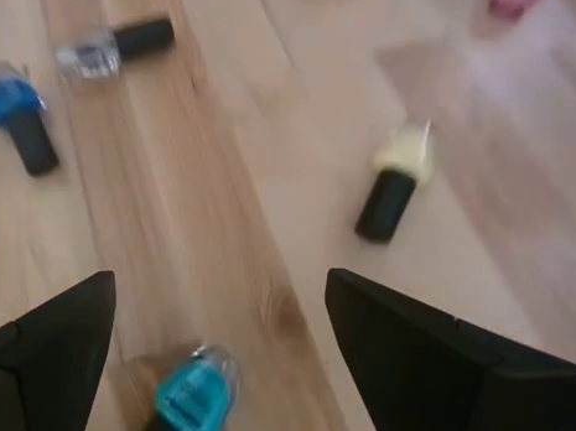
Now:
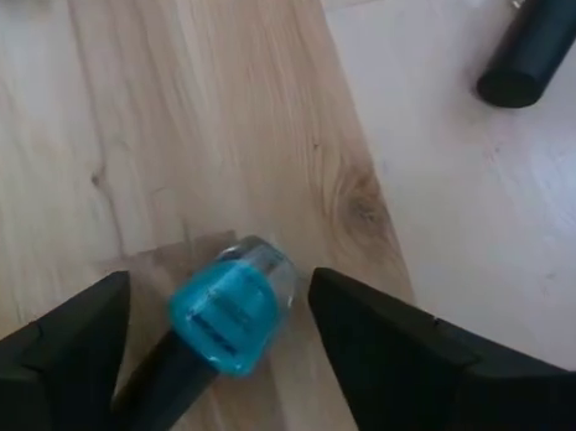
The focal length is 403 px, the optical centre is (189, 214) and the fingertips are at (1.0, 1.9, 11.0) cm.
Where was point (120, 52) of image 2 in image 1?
[117, 216]
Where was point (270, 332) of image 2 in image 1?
[224, 410]
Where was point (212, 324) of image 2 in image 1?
[184, 407]
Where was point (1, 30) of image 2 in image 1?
[35, 205]
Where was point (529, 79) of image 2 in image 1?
[384, 227]
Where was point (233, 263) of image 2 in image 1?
[198, 362]
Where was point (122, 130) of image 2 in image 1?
[120, 271]
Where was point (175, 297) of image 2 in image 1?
[158, 388]
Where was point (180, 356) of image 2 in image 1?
[163, 430]
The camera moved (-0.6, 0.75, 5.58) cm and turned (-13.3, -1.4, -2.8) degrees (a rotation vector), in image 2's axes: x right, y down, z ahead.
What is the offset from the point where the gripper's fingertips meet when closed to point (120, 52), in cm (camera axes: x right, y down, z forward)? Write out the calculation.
Same point in image 1: (117, 216)
Lens distortion: small
Without the rotation = (117, 216) rotated by (13.3, 1.4, 2.8) degrees = (128, 118)
Disparity in y = 118 - 52 = 66 px
Pixels from centre = 118 - 214 = -96 px
Depth = (focal length * move down - pixels from centre * move ahead) / disparity = (403 * 0.75 - (-96) * 5.58) / 66 = (302.25 - (-535.68)) / 66 = 837.93 / 66 = 12.7 cm
Right of the camera = (x - centre x) * depth / focal length = (120 - 189) * 12.7 / 403 = -2.2 cm
Down from the camera = (y - centre y) * depth / focal length = (52 - 214) * 12.7 / 403 = -5.1 cm
Offset = (right, down, depth) - fingertips = (-2.2, -5.1, 12.7) - (1.0, 1.9, 11.0) = (-3.2, -7.0, 1.7) cm
Is that point where the fingertips would close? no
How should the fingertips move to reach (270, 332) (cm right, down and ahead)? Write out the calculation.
Same point in image 1: (224, 410)
Lens distortion: small
Without the rotation = (224, 410) rotated by (13.3, 1.4, 2.8) degrees = (224, 306)
Disparity in x = 224 - 270 = -46 px
Pixels from centre = 224 - 189 = 35 px
Depth = (focal length * move right - pixels from centre * move ahead) / disparity = (403 * (-0.6) - 35 * 5.58) / (-46) = (-241.8 - 195.3) / (-46) = -437.1 / (-46) = 9.5 cm
Right of the camera = (x - centre x) * depth / focal length = (270 - 189) * 9.5 / 403 = 1.9 cm
Down from the camera = (y - centre y) * depth / focal length = (332 - 214) * 9.5 / 403 = 2.8 cm
Offset = (right, down, depth) - fingertips = (1.9, 2.8, 9.5) - (1.0, 1.9, 11.0) = (0.9, 0.9, -1.5) cm
Is that point where the fingertips would close? yes
